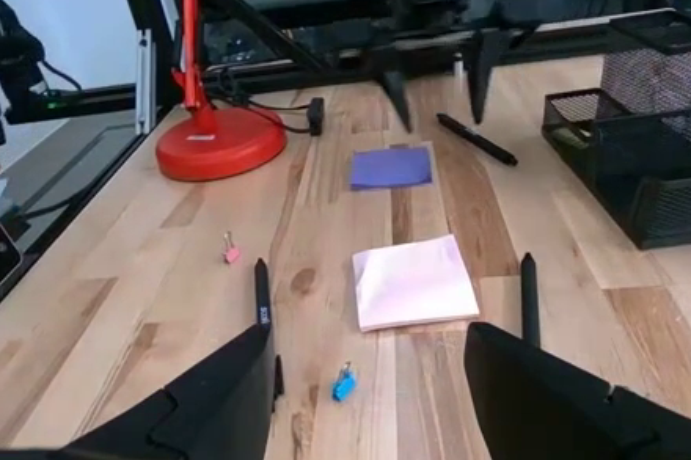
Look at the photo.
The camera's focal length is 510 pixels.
Q1. If x runs from the photo's left edge rightward, is the blue clip @ column 343, row 388's x minus the pink clip @ column 231, row 255's x negative?
A1. no

Q2. Two claims: the blue clip @ column 343, row 388 is to the left of the pink clip @ column 231, row 255, or the blue clip @ column 343, row 388 is to the right of the pink clip @ column 231, row 255, from the camera's view. Which direction appears in the true claim: right or left?
A2. right

